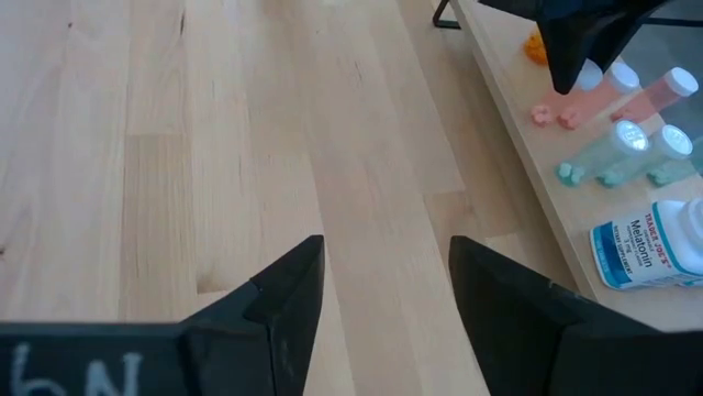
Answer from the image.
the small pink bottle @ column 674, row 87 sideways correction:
10.6 inches to the right
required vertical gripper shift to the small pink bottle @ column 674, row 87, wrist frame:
1.5 inches up
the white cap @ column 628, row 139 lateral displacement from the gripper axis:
7.3 inches to the right
